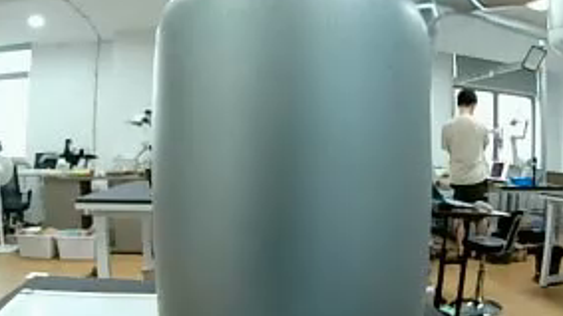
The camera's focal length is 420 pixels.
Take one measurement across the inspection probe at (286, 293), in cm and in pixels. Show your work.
True span ≈ 5.2 cm
Endpoints: (158, 293), (422, 293)
Apparent span = 422 - 158 = 264 px
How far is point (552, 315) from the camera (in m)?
2.309
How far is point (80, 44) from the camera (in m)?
4.788
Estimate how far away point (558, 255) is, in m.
2.928
